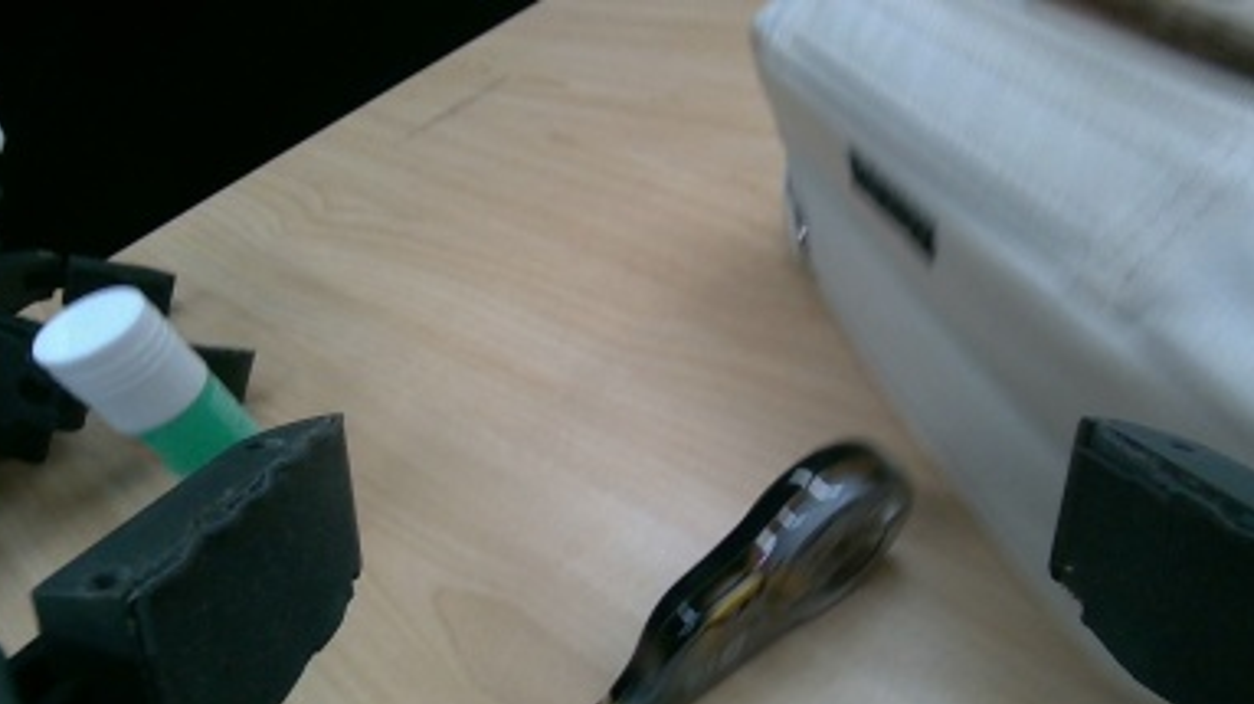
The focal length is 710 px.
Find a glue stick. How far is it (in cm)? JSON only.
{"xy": [112, 352], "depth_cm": 16.1}
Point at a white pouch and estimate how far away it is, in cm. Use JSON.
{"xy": [1065, 191], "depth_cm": 12.4}
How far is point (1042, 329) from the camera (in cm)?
13.1
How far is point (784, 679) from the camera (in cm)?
17.6
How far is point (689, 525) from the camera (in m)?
0.21
